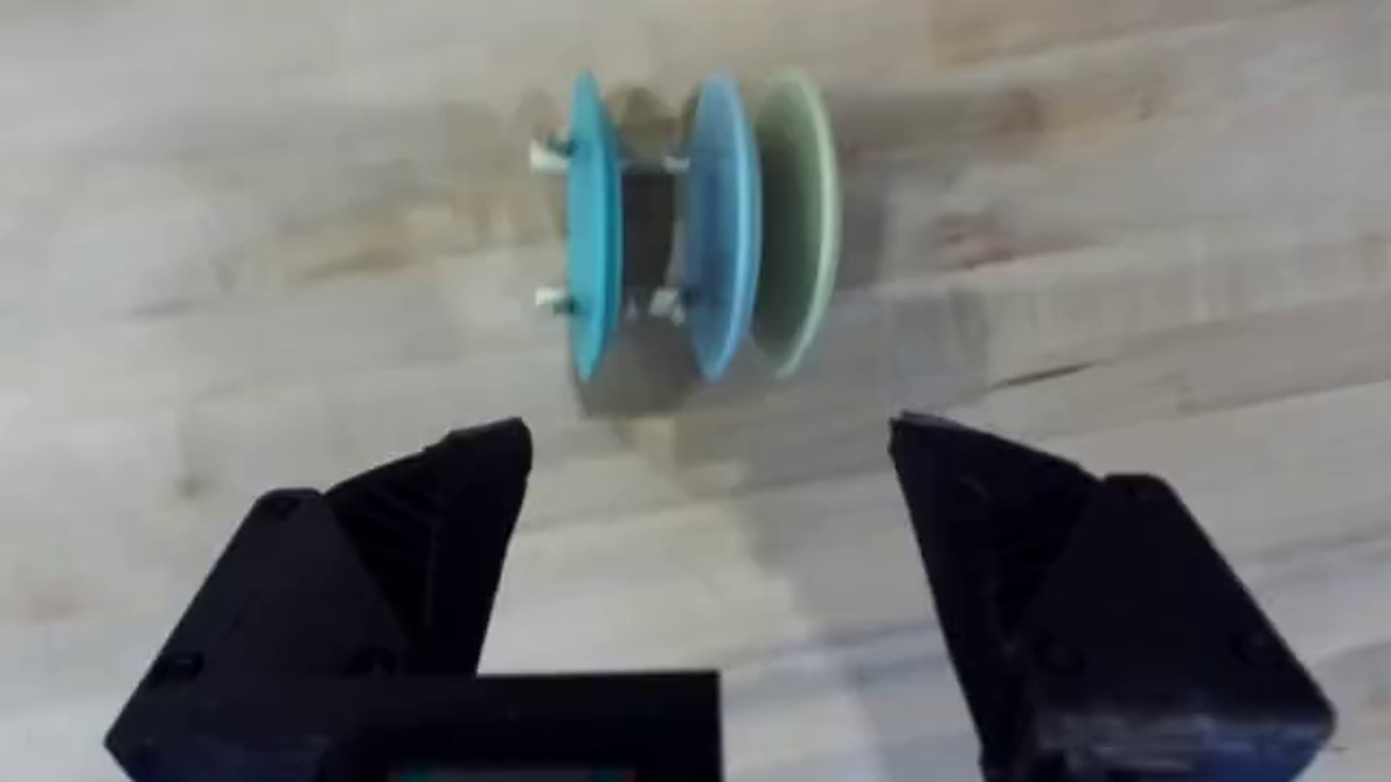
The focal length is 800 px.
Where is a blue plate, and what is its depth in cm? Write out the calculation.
Pixel: (592, 174)
Opposite edges: (594, 79), (594, 372)
Size in pixels = 372 − 79 = 293 px
Actual size ≈ 10.1 cm
Depth = focal length × actual size / size in pixels = 800 × 10.1 / 293 = 27.6 cm
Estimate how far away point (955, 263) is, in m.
0.372
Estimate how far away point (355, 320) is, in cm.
36.5
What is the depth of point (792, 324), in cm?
27.6
